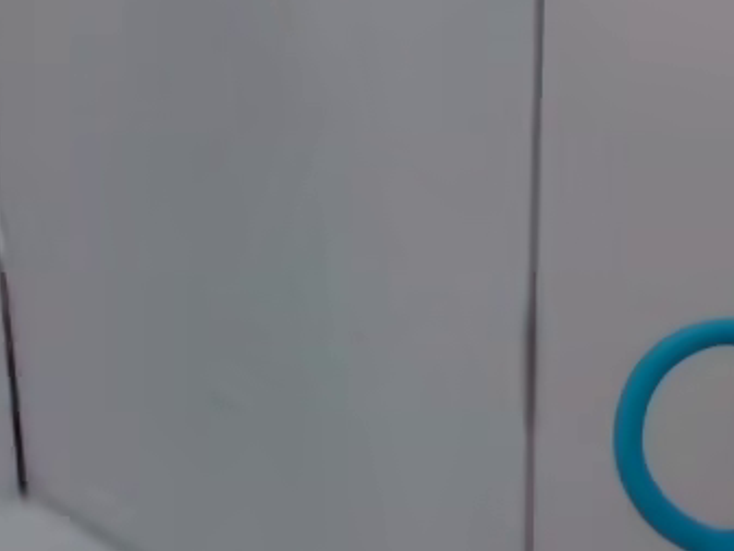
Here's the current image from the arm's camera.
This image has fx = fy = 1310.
> Estimate the distance that separates the spot at pixel [210, 284] and the spot at pixel [96, 486]. (Unit: millimetres) Tell me briefly.
It comes to 195 mm.
> From where the camera stands, is the spot at pixel [96, 486] or the spot at pixel [253, 207] closer? Tell me briefly.
The spot at pixel [253, 207] sits closer.
> Kindly provide the distance between the spot at pixel [253, 207] and the spot at pixel [64, 297]. (Unit: millimetres) Tell me briefly.
About 197 mm.
> What is the distance between the spot at pixel [488, 360] and the spot at pixel [419, 194], measured point to point? (Unit: millimetres) Tell me briefly.
Around 72 mm.
> distance camera the spot at pixel [210, 284]
(Unit: millimetres) Tell me briefly.
Estimated at 656 mm.
> is the spot at pixel [488, 360] nearer to camera compared to the spot at pixel [290, 539]
(yes/no)
Yes.
> Tell me which of the spot at pixel [419, 194] and the spot at pixel [64, 297] is more distant from the lens. Tell me briefly.
The spot at pixel [64, 297] is the more distant one.
